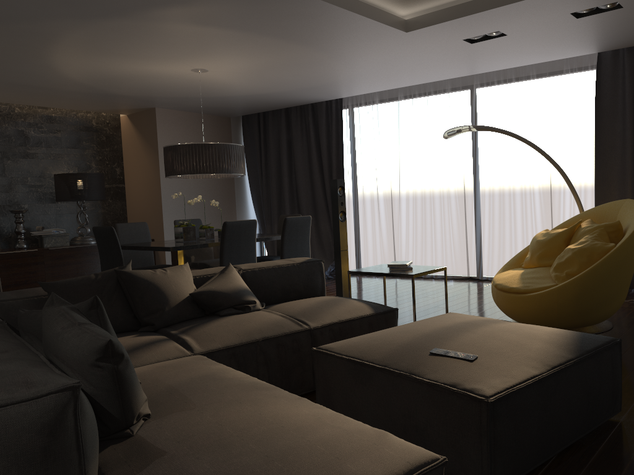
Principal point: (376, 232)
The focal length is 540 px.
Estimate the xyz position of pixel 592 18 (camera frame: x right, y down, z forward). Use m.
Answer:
(1.77, -1.76, 4.48)

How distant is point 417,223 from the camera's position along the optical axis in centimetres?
740

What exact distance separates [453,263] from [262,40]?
381cm

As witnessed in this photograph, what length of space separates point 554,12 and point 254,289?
123 inches

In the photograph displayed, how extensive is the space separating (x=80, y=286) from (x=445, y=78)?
4.82m

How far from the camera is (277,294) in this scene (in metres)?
3.78

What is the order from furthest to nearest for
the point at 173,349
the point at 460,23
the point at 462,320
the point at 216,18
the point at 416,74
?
the point at 416,74
the point at 460,23
the point at 216,18
the point at 462,320
the point at 173,349

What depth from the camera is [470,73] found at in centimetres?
626

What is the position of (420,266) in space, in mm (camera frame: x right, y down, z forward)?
(329, 266, 4155)

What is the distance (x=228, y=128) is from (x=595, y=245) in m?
6.31

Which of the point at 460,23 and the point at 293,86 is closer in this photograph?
the point at 460,23

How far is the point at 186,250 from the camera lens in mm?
5387

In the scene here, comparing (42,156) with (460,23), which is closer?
(460,23)

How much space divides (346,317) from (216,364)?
102 centimetres

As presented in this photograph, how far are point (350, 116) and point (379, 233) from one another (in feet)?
5.73

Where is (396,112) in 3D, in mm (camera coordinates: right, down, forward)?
(272, -1641, 7489)

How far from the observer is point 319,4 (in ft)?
12.8

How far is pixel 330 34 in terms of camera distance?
459cm

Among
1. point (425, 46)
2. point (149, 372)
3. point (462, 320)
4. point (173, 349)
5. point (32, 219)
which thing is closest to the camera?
point (149, 372)

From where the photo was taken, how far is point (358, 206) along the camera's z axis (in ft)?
26.0

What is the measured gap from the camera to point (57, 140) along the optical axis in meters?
7.38

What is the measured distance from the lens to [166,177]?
17.8ft
